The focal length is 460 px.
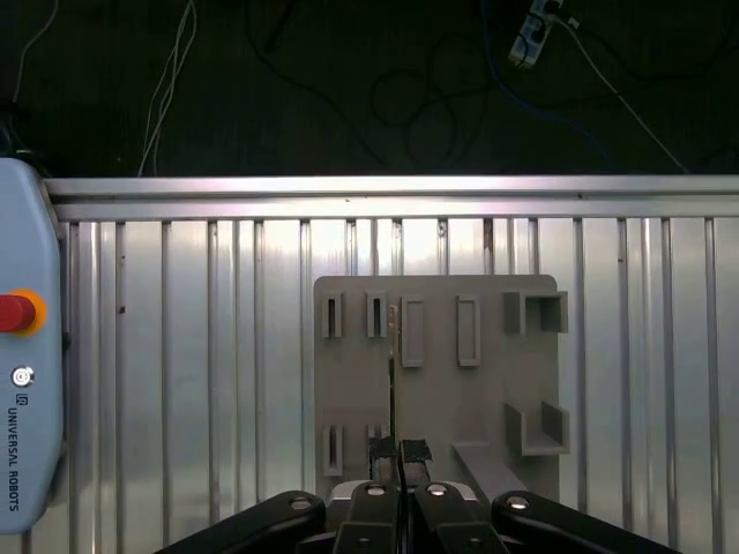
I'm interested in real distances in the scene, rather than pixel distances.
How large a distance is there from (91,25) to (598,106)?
1398mm

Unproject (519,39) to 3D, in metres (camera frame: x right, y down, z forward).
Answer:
(0.411, -0.663, 1.230)

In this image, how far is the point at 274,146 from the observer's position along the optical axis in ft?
4.000

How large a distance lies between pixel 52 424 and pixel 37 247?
0.140 metres

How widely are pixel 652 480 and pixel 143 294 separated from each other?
1.547 ft

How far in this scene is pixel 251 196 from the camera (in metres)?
0.400

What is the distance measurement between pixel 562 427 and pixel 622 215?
194 millimetres

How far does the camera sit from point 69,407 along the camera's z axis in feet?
1.268

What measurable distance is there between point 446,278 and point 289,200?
0.497ft

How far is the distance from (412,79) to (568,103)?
0.433 metres

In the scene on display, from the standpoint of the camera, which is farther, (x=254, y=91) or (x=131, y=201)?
(x=254, y=91)

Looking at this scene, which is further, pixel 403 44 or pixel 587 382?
pixel 403 44

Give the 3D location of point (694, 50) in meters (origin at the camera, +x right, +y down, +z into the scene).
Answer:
(0.910, -0.651, 1.260)

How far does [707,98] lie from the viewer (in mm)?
1256

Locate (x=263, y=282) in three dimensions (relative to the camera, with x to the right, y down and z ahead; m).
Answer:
(-0.090, -0.001, 0.396)

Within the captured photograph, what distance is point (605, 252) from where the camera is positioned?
401 millimetres

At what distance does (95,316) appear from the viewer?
391mm

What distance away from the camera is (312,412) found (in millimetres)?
392

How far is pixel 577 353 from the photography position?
1.306 feet

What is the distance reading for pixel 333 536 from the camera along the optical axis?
0.103 m

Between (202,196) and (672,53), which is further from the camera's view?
(672,53)
